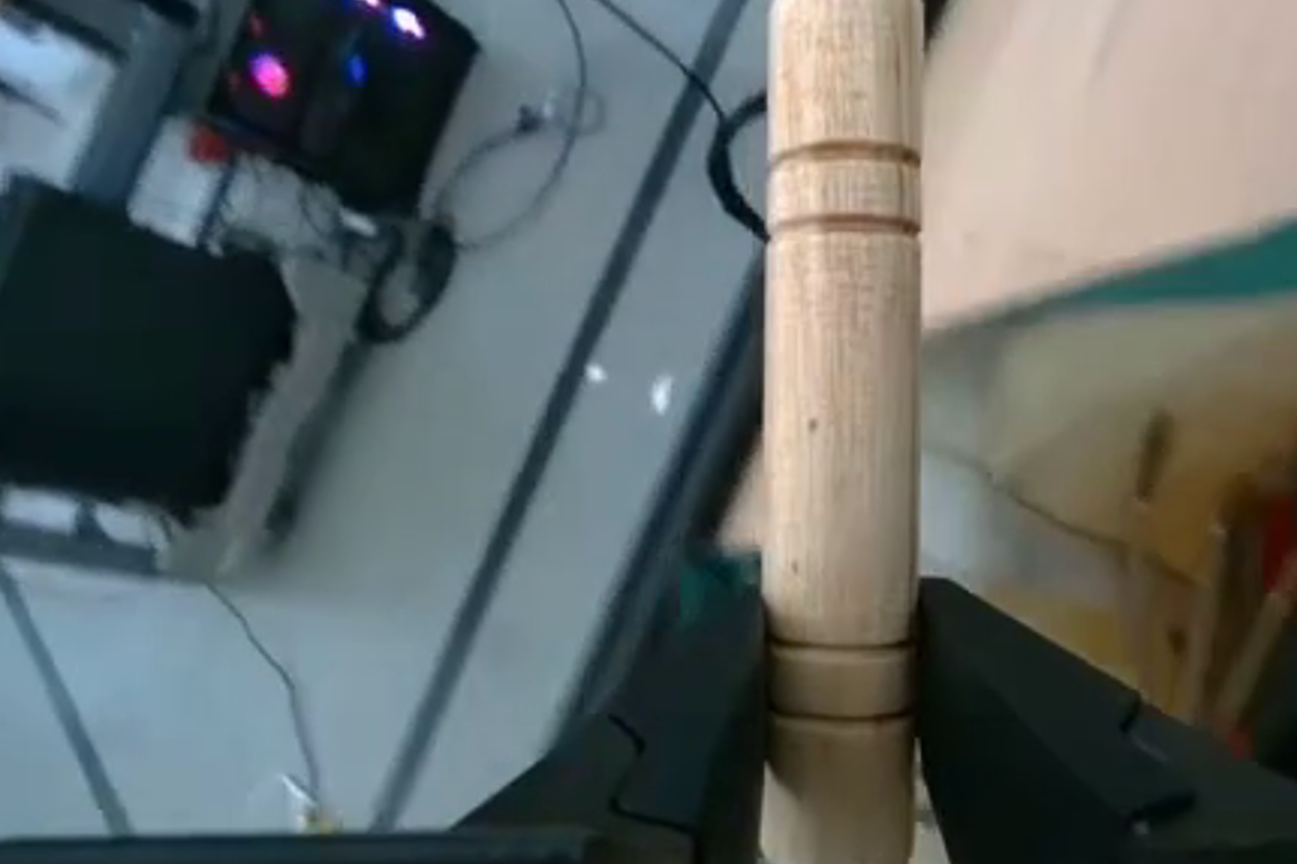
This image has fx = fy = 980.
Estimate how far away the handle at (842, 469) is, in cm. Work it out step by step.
Real size ≈ 1.5 cm
Opposite edges: (762, 468), (916, 471)
Size in the image = √((916 - 762)² + (471 - 468)²) = 154 px
Distance = focal length × real size / size in the image = 980 × 1.5 / 154 = 9.5 cm
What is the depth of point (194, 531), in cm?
212.1
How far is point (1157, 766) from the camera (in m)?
0.065
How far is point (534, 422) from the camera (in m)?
1.770
